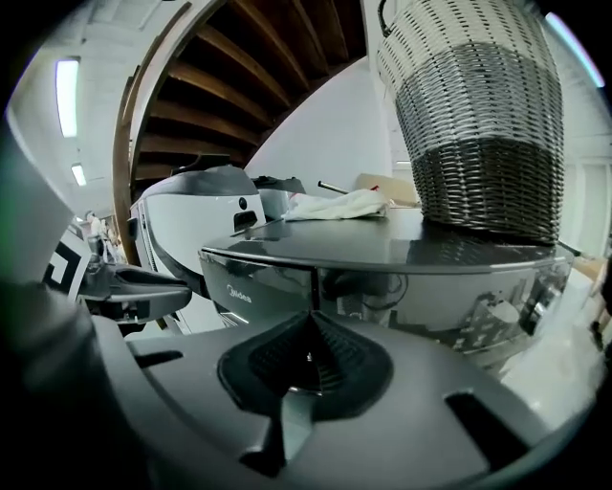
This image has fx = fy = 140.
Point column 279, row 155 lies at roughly 151 cm from the camera.
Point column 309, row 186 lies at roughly 156 cm from the camera.
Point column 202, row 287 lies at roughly 43 cm from the camera.
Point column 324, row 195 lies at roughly 156 cm from the camera.
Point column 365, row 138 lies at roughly 125 cm from the camera.
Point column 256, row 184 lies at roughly 105 cm from the camera.
